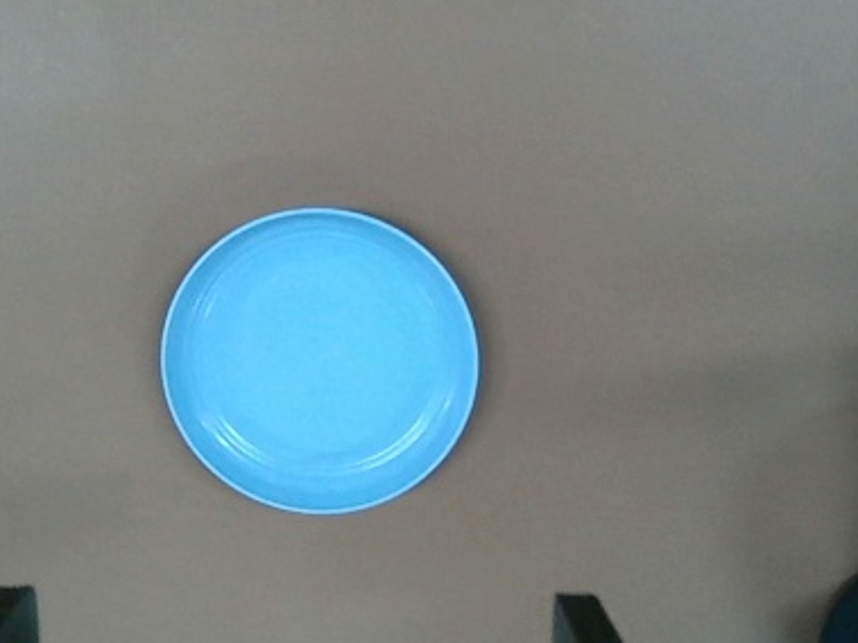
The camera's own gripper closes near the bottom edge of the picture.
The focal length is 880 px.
In camera coordinates, the blue plate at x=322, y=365 has a depth of 566 mm.
